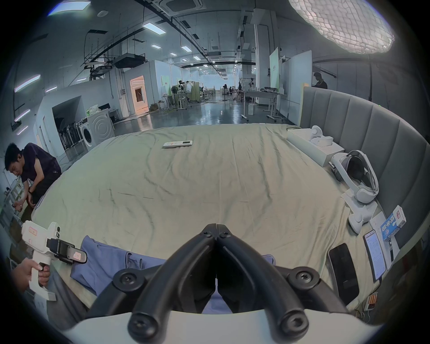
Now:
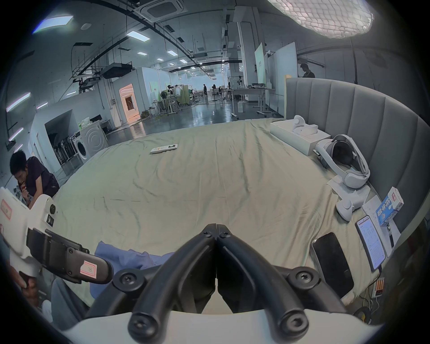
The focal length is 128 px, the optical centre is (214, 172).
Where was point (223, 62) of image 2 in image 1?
[236, 62]
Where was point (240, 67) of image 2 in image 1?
[252, 70]
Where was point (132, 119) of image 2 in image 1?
[140, 111]
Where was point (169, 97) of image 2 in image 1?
[179, 93]
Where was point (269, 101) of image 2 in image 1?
[279, 106]
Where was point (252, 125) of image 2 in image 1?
[267, 129]
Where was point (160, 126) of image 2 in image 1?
[167, 121]
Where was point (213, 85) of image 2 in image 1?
[225, 85]
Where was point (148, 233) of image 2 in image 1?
[163, 236]
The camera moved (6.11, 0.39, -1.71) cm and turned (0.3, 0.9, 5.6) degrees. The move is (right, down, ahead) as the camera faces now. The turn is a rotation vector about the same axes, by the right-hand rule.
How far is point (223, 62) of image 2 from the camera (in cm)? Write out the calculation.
In image 1: (236, 62)
Lens distortion: too large to triangulate
Estimated depth ≈ 506.8 cm
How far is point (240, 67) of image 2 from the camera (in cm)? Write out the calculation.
In image 1: (252, 70)
Lens distortion: too large to triangulate
Estimated depth ≈ 519.5 cm
